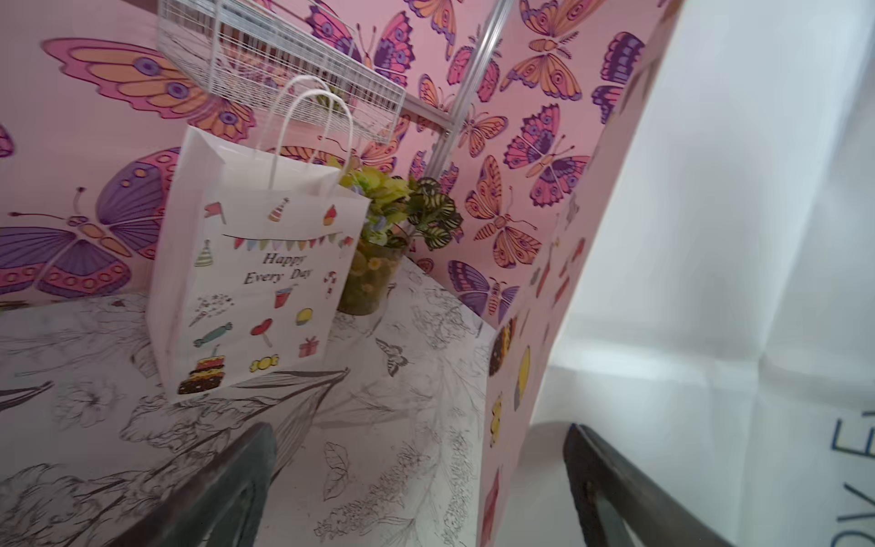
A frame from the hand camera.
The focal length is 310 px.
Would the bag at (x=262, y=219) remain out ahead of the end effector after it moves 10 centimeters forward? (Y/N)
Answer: Y
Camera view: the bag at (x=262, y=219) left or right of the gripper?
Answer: left
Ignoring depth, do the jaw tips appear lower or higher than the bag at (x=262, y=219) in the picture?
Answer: lower
